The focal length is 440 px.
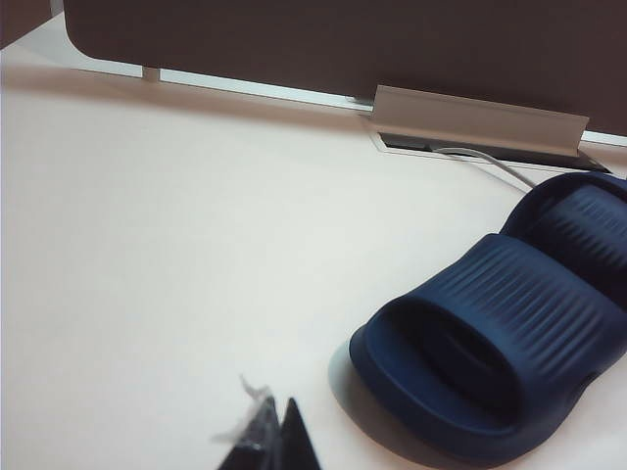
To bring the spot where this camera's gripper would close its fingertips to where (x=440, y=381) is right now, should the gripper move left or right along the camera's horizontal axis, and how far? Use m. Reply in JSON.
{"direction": "right", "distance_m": 0.076}

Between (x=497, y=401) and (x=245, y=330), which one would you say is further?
(x=245, y=330)

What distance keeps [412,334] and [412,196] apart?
0.245 meters

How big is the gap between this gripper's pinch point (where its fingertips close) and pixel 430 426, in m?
0.152

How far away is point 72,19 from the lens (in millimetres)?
567

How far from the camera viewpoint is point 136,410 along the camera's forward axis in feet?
0.749

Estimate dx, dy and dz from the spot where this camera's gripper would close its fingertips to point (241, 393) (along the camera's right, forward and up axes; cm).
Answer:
(-3.5, 15.3, -4.9)

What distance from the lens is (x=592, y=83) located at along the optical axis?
0.724 m

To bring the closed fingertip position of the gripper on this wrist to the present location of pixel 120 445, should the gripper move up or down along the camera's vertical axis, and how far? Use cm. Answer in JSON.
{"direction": "down", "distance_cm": 6.2}

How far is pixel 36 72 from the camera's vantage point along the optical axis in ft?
1.902

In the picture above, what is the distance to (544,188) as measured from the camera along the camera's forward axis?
1.054ft

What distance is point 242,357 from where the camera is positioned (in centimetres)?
26.7

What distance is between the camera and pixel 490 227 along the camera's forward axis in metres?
0.465

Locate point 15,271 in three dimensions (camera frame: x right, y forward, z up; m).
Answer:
(-0.199, 0.290, -0.023)

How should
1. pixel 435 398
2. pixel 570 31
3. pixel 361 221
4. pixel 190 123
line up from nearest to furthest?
1. pixel 435 398
2. pixel 361 221
3. pixel 190 123
4. pixel 570 31

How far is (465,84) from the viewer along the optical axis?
0.696 meters

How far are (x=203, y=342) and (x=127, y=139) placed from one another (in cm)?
29.4

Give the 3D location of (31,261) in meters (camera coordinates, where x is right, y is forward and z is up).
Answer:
(-0.194, 0.300, -0.017)

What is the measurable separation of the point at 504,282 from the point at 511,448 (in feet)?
0.305

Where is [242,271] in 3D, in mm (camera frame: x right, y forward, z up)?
(-59, 332, -27)

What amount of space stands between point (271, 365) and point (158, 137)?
32.9 cm

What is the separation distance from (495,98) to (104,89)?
0.577 m

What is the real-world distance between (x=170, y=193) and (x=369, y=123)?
36.0 centimetres

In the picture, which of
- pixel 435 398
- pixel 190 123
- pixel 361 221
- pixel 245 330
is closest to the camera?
pixel 435 398

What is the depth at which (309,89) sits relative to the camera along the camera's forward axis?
0.668 metres

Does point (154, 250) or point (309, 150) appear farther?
point (309, 150)

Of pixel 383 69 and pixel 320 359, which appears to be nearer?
pixel 320 359
